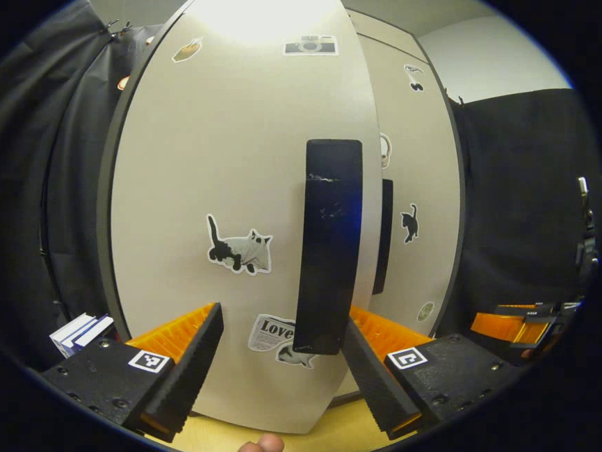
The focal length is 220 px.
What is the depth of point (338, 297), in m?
0.110
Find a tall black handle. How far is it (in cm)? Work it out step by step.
Position in the image: (329, 247)
Edges: (302, 245), (358, 249)
Apparent size = √((358 − 302)² + (249 − 245)²) = 56 px
Real size ≈ 3.0 cm
Depth = focal length × real size / apparent size = 220 × 3.0 / 56 = 11.8 cm
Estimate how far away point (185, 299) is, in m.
0.155
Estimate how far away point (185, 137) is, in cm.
15.9
